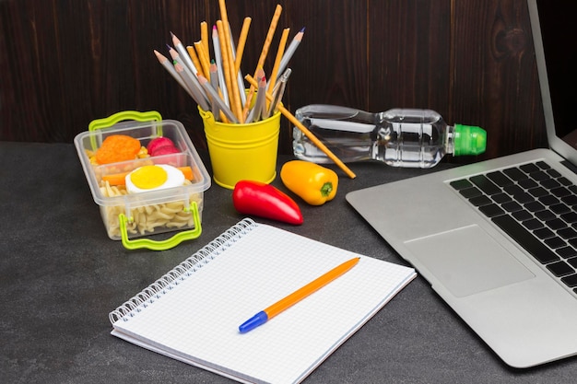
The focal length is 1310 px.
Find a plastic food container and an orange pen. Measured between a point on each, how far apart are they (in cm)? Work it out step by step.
Plastic food container: pixel (151, 202), depth ≈ 128.1 cm
Orange pen: pixel (297, 296), depth ≈ 117.5 cm
Offset in the image plane ≈ 16.5 cm
Depth offset = 128.1 - 117.5 = 10.6 cm
Distance = √(offset in the image plane² + depth offset²) = √(16.5² + 10.6²) = 19.6 cm
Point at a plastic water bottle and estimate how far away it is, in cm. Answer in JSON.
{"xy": [383, 135], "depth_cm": 143.3}
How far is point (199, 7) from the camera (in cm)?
142.3
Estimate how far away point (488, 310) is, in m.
1.15
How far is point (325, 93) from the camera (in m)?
1.45
